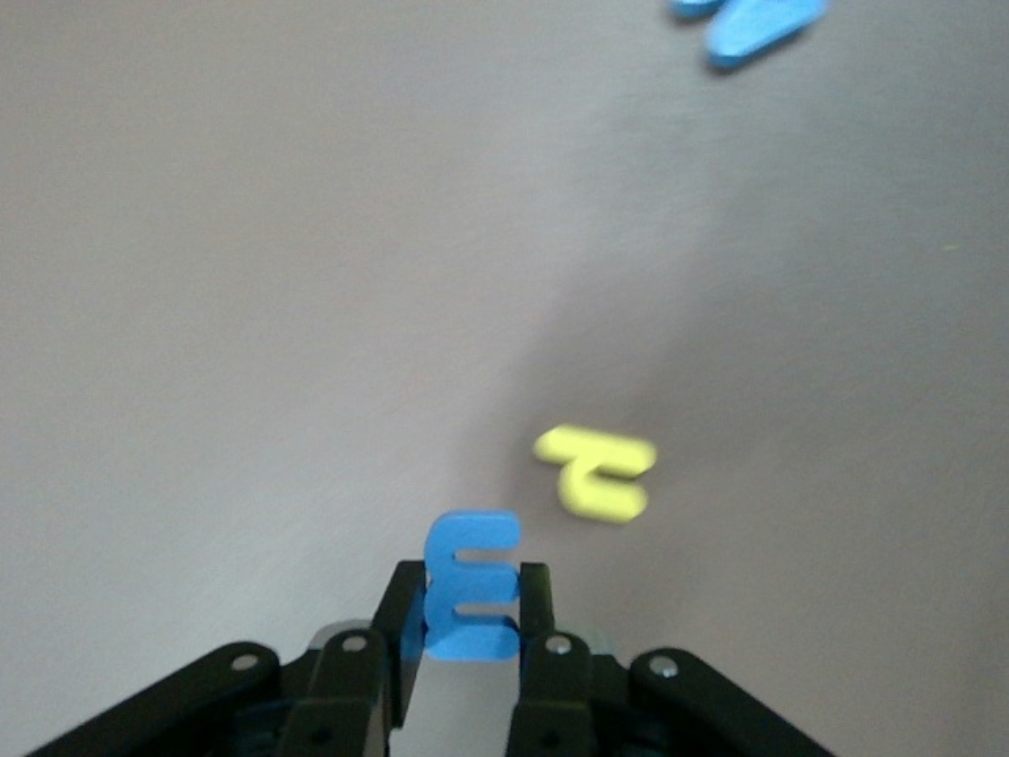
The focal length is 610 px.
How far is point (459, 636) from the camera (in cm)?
14.7
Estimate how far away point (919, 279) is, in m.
0.18
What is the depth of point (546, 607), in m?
0.14
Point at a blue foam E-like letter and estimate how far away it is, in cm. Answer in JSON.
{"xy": [461, 637], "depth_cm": 14.7}
